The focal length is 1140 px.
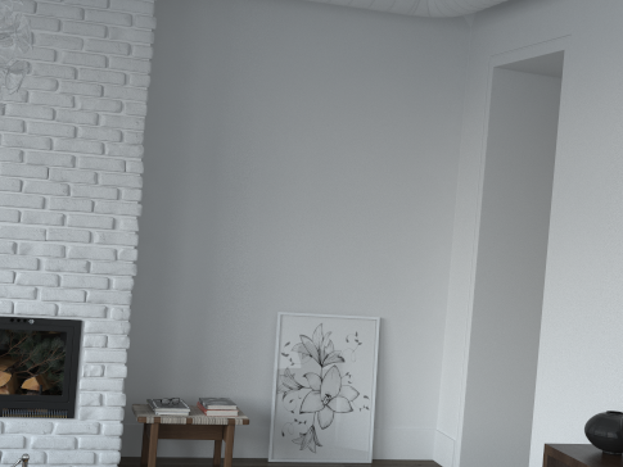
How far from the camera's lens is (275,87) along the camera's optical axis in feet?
22.3

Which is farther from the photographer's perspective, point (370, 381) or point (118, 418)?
point (370, 381)

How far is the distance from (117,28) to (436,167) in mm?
2170

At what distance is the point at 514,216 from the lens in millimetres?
6765

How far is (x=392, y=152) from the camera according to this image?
22.9 ft

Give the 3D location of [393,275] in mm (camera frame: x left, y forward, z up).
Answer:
(-509, 7020, -258)

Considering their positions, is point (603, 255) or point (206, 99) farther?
point (206, 99)

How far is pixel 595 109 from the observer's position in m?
5.39

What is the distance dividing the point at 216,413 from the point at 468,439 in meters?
1.54

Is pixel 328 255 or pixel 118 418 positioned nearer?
pixel 118 418

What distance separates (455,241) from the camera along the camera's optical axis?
7.06 m

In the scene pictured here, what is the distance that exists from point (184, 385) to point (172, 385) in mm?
67

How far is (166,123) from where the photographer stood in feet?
21.8

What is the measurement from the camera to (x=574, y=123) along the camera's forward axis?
559 cm

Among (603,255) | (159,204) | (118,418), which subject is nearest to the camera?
(603,255)

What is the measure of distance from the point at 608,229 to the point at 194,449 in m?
2.89

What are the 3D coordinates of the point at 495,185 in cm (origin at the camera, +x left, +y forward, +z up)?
(-109, 673, 29)

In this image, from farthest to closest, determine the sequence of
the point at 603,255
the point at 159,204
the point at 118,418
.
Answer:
the point at 159,204 > the point at 118,418 > the point at 603,255

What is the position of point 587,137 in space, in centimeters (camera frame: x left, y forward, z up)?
(-134, 545, 46)

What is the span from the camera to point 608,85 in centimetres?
528

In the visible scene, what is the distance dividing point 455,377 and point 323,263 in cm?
106

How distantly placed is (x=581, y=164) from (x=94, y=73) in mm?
2521

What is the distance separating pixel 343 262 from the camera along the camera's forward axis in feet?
22.8
